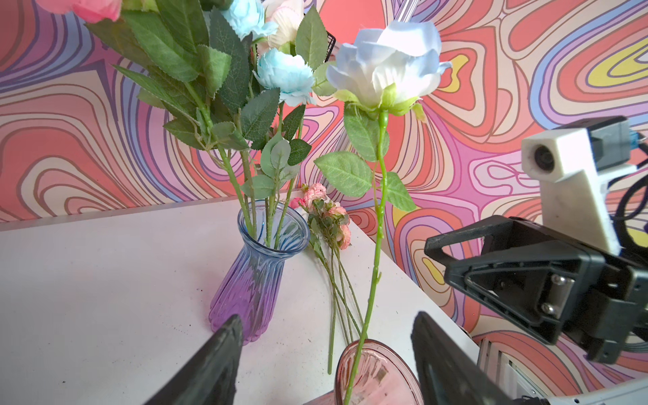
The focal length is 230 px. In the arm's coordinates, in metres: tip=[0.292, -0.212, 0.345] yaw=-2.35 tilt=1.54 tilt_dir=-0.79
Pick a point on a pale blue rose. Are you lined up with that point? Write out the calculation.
Pale blue rose: pixel (385, 66)
Spot straight below the gripper: below the image
Gap right in the image ≈ 0.004 m
Gap up in the image ≈ 0.127 m
Image right, in the arm's axes = (cos(yaw), sin(yaw)) = (cos(-2.35), sin(-2.35)) = (-0.703, -0.711)
Image up, in the arm's axes = (-sin(yaw), cos(yaw)) = (0.711, -0.703)
Move = gap right × image right + gap up × image up = 0.004 × (-0.703, -0.711) + 0.127 × (0.711, -0.703) = (0.087, -0.092) m
Goal = tip + move = (0.292, -0.212) + (0.087, -0.092) = (0.379, -0.304) m
Distance to move = √(0.087² + (-0.092)²) = 0.127 m
Lined up (within 0.02 m)? 0.127 ≥ 0.02, so no
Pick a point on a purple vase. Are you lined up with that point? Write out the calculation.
Purple vase: pixel (252, 280)
Spot straight below the gripper: below the image
Gap right in the image ≈ -0.026 m
Gap up in the image ≈ 0.177 m
Image right, in the arm's axes = (cos(yaw), sin(yaw)) = (cos(-2.35), sin(-2.35)) = (-0.703, -0.711)
Image up, in the arm's axes = (-sin(yaw), cos(yaw)) = (0.711, -0.703)
Move = gap right × image right + gap up × image up = -0.026 × (-0.703, -0.711) + 0.177 × (0.711, -0.703) = (0.144, -0.106) m
Goal = tip + move = (0.292, -0.212) + (0.144, -0.106) = (0.436, -0.318) m
Distance to move = √(0.144² + (-0.106)²) = 0.179 m
Lined up (within 0.02 m)? 0.179 ≥ 0.02, so no
